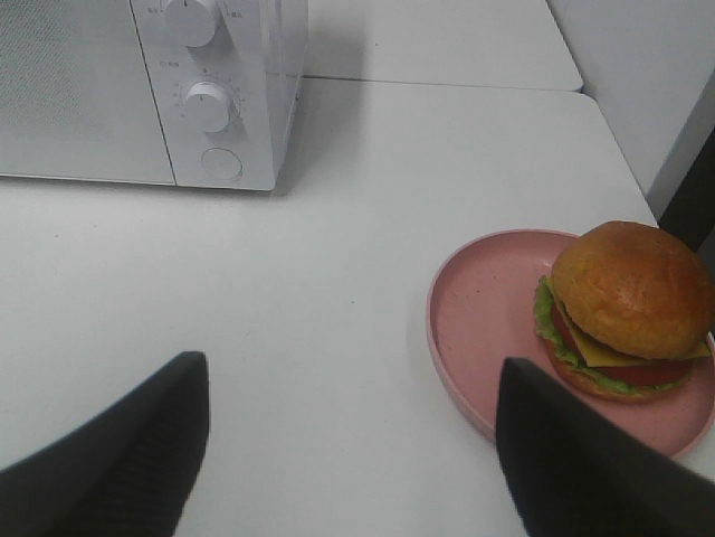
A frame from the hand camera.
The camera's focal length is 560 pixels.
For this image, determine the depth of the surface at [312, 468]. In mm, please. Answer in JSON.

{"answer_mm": 355}

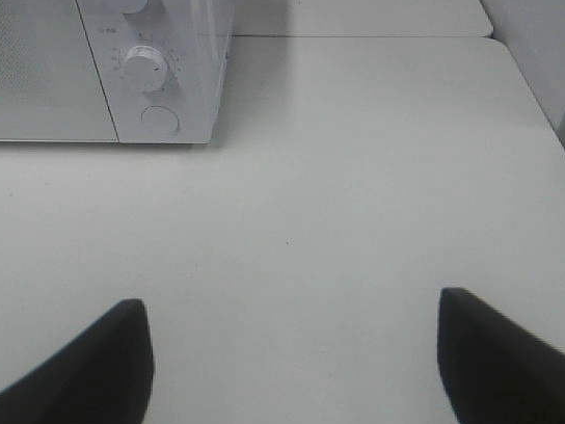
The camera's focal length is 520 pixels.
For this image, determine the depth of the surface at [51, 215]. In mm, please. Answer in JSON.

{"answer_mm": 480}

